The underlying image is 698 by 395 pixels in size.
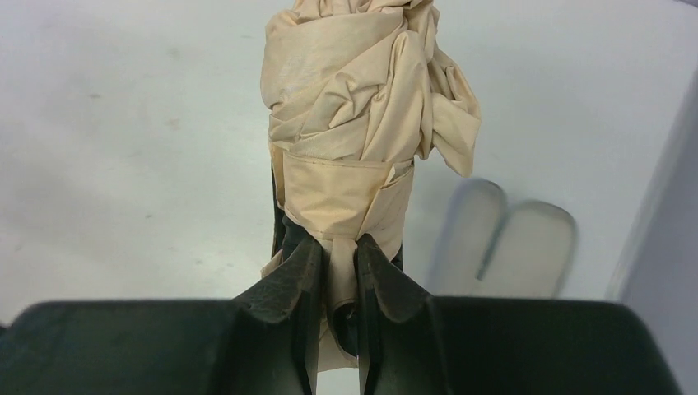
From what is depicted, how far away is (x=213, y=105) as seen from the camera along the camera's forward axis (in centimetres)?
47.1

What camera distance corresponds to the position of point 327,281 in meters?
0.122

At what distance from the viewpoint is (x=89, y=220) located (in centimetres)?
48.5

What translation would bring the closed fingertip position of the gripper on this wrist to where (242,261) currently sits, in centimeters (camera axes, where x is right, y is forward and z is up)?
(-13.1, 31.2, -6.5)

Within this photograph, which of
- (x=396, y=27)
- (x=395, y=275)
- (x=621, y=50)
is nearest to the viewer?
(x=395, y=275)

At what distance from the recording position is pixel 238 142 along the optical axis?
467mm

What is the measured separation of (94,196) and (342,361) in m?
0.498

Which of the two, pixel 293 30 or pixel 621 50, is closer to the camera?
pixel 293 30

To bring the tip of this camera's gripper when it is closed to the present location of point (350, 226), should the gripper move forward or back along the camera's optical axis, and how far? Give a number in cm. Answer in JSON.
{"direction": "back", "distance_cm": 2.0}

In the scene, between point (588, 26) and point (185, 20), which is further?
point (185, 20)

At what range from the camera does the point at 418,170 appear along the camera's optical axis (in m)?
0.442

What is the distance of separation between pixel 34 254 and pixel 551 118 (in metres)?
0.707

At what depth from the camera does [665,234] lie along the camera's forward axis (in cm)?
39.6

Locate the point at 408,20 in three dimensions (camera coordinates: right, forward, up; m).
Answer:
(0.024, 0.137, 0.068)

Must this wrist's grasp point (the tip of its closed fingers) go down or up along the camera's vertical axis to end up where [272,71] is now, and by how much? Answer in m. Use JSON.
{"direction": "up", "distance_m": 0.065}

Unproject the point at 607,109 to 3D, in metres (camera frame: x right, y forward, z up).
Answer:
(0.310, 0.420, 0.104)

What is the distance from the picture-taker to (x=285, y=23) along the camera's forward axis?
133 millimetres

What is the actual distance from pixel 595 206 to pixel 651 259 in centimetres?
8.2

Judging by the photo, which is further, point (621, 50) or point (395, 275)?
point (621, 50)

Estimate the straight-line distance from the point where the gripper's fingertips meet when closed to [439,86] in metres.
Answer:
0.081

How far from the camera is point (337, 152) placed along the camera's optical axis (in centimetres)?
12.6

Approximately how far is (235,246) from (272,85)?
367 mm

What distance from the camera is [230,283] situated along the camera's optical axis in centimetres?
46.3

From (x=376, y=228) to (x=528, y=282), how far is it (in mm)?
348

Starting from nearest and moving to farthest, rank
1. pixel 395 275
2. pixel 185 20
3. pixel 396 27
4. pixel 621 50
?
pixel 395 275 < pixel 396 27 < pixel 621 50 < pixel 185 20

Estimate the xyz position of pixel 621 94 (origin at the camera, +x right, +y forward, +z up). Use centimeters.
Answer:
(32.6, 41.9, 12.2)
